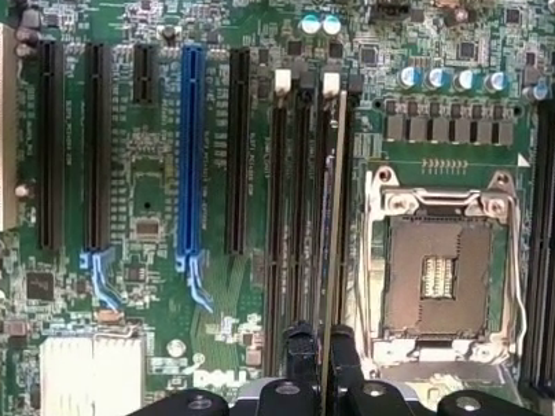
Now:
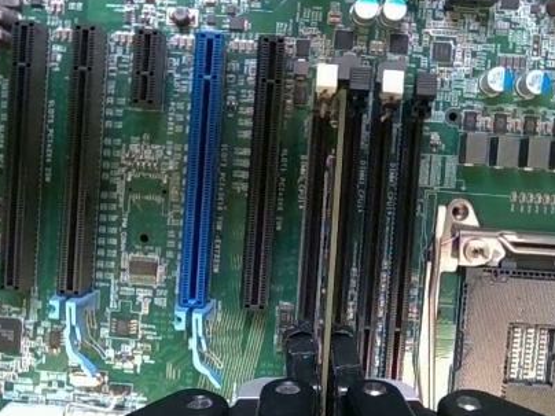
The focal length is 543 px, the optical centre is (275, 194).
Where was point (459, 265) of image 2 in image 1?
[385, 215]
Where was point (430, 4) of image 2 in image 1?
[358, 19]
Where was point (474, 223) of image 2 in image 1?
[395, 183]
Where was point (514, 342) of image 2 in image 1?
[427, 270]
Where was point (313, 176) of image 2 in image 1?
[275, 153]
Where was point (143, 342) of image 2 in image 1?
[150, 285]
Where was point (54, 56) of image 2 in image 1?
[68, 66]
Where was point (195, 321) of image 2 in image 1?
[192, 265]
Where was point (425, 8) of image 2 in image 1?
[354, 22]
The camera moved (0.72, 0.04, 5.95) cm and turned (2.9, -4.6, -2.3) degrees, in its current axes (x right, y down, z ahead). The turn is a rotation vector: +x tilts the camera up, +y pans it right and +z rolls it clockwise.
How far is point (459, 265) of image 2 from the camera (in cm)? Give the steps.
Match in image 1: (385, 215)
Lens distortion: small
With the camera's turn undone = (385, 215) rotated by (-2.9, 4.6, 2.3) degrees = (430, 249)
Parallax in x = 430 - 459 = -29 px
Pixels from centre = 430 - 275 = 155 px
Depth = (focal length * move right - pixels from centre * move ahead) / parallax = (543 * 0.72 - 155 * 5.95) / (-29) = (390.96 - 922.25) / (-29) = -531.29 / (-29) = 18.3 cm
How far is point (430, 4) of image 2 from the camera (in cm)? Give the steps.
Match in image 1: (358, 19)
Lens distortion: small
With the camera's turn undone = (358, 19) rotated by (-2.9, 4.6, 2.3) degrees = (408, 51)
Parallax in y = 51 - 4 = 47 px
Pixels from centre = 51 - 194 = -143 px
Depth = (focal length * move down - pixels from centre * move ahead) / parallax = (543 * 0.04 - (-143) * 5.95) / 47 = (21.72 - (-850.85)) / 47 = 872.57 / 47 = 18.6 cm
